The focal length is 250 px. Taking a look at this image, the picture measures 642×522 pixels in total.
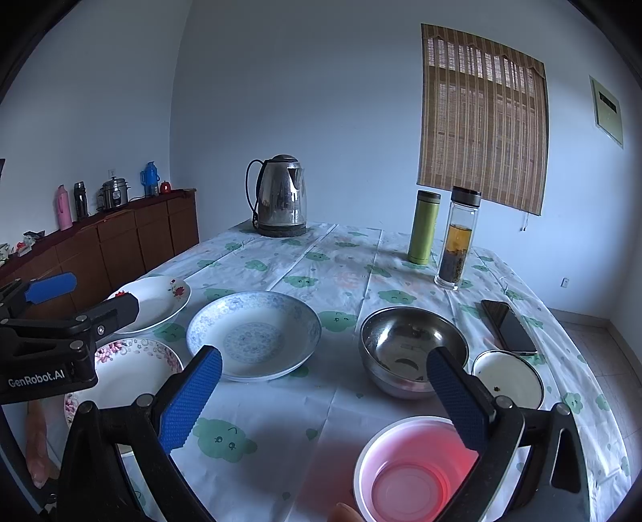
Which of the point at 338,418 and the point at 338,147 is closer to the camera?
the point at 338,418

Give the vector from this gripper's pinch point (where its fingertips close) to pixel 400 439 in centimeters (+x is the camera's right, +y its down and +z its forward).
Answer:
(6.3, 10.0, 3.6)

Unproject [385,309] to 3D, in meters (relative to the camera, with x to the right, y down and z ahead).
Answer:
(0.078, 0.042, 0.303)

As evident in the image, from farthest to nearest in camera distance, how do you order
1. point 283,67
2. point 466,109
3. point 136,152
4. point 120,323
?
point 136,152, point 283,67, point 466,109, point 120,323

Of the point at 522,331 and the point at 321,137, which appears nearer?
the point at 522,331

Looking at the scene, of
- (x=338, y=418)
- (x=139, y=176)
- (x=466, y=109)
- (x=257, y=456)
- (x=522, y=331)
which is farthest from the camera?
(x=139, y=176)

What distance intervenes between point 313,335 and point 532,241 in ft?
7.312

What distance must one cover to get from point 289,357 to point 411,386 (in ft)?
0.492

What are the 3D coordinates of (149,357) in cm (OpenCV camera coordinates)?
(-22.4, 10.4, 24.7)

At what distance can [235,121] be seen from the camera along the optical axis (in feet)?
5.996

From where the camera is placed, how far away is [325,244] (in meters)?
0.689

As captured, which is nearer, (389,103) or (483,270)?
(483,270)

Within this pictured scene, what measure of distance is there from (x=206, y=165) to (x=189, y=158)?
0.877 ft

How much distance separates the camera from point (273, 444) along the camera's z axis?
18.9 centimetres

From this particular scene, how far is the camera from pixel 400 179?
1719 mm

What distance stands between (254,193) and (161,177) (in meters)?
1.213

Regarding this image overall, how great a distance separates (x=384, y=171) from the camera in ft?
5.653

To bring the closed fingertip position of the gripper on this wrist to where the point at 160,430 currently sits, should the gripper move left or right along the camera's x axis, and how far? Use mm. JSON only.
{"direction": "left", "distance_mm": 53}

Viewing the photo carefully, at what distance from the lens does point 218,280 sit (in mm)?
467

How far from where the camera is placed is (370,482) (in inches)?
5.90

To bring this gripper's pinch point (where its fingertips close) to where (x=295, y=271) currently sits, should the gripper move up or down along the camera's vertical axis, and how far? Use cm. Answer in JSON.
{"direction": "up", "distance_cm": 4.6}

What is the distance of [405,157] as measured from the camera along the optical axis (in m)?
1.633

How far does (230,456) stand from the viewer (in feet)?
0.556

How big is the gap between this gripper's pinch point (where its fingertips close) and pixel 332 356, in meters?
0.187

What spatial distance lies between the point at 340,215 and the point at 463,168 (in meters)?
1.087

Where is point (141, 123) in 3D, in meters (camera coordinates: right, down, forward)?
(-1.846, -1.548, 1.613)

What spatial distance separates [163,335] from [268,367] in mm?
177
